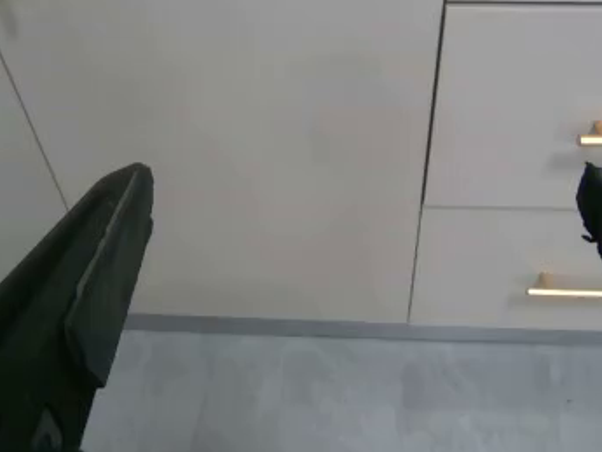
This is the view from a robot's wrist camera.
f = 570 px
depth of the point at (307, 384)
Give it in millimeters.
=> 782 mm
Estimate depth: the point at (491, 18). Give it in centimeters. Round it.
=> 48 cm
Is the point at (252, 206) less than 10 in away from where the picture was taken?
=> No
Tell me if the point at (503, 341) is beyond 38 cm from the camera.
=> Yes
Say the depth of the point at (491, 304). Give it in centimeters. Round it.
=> 81 cm
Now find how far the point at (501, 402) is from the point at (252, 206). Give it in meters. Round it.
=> 0.42 m
